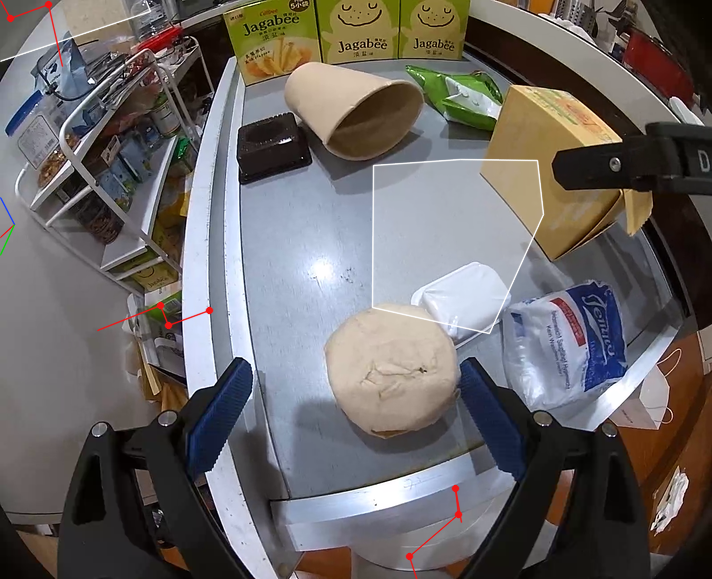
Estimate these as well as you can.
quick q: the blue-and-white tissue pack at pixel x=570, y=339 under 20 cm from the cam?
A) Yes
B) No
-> A)
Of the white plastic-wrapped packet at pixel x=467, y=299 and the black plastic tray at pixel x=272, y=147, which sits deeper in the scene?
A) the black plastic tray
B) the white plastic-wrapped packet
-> A)
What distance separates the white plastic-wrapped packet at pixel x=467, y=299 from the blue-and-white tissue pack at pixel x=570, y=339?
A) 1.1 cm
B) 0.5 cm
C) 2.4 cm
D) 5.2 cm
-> D)
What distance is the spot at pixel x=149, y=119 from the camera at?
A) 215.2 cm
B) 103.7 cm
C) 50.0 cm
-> C)
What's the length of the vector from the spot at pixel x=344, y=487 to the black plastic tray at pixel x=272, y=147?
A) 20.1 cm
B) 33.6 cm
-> A)
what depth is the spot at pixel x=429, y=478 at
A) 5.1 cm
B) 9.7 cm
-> B)
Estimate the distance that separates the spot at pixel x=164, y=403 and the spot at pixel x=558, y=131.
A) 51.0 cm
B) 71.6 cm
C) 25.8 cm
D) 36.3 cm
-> B)
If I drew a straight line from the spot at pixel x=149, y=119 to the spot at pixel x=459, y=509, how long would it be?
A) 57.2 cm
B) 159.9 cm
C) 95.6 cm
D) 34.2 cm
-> C)
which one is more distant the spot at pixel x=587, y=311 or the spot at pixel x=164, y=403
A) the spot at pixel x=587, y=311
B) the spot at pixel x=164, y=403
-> B)
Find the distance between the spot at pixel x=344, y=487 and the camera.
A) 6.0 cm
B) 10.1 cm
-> B)
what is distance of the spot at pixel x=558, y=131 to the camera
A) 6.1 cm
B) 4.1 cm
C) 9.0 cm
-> C)
